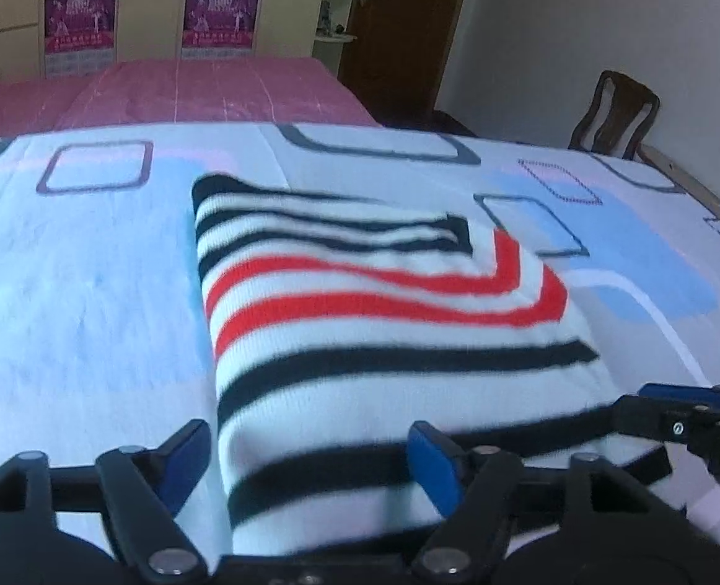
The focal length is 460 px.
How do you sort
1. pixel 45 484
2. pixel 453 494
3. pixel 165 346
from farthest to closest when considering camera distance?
pixel 165 346, pixel 453 494, pixel 45 484

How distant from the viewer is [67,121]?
1021mm

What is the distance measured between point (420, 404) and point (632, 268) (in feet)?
1.275

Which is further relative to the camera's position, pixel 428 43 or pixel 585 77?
pixel 428 43

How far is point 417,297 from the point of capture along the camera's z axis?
22.9 cm

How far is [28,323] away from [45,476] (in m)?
0.188

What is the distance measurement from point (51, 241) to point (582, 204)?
0.573 meters

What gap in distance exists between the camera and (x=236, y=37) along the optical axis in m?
2.100

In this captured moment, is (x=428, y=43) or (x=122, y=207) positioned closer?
(x=122, y=207)

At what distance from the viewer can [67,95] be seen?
4.047 feet

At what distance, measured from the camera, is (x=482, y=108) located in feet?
9.721

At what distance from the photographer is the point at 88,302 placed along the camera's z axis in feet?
0.767

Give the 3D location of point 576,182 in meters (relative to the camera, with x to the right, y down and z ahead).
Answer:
(0.313, -0.159, 0.599)

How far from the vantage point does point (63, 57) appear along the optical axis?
175.3cm

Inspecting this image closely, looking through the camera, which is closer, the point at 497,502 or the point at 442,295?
the point at 497,502

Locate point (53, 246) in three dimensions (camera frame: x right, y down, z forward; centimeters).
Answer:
(-20.8, -3.5, 26.5)

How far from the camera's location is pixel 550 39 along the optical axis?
7.518ft

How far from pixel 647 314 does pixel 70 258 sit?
477 millimetres

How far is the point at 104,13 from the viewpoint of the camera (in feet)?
5.633

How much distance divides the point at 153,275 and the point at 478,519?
24.7cm

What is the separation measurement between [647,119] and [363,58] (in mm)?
1881

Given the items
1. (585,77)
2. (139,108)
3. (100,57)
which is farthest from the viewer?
(585,77)

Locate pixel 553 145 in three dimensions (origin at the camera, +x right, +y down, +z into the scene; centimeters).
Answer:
(114.0, -86.0, 243.3)
